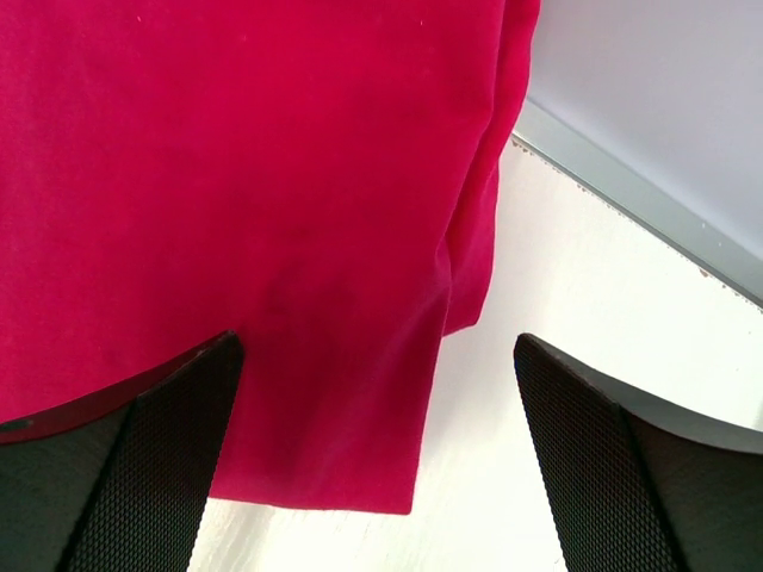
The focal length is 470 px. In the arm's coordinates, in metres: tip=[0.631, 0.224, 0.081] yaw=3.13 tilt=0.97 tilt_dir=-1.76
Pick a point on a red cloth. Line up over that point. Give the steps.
Red cloth: pixel (266, 169)
Going straight down, the gripper lands at: (369, 340)
Offset right in the picture ~ -0.035 m
Offset up in the picture ~ 0.056 m
Picture right, in the arm's axes = (cos(yaw), sin(yaw)) = (cos(3.13), sin(3.13)) = (-1.000, 0.012)
Picture up, in the arm's axes = (-sin(yaw), cos(yaw)) = (-0.012, -1.000)
Move = offset right * picture right + offset up * picture up = -0.035 * (-1.000, 0.012) + 0.056 * (-0.012, -1.000) = (0.034, -0.056) m
Target = tip + move = (0.631, 0.224) + (0.034, -0.056) = (0.665, 0.168) m
Distance to move = sqrt(0.034**2 + (-0.056)**2) = 0.066 m
Lined up to begin with (within 0.02 m)? 0.066 >= 0.02, so no
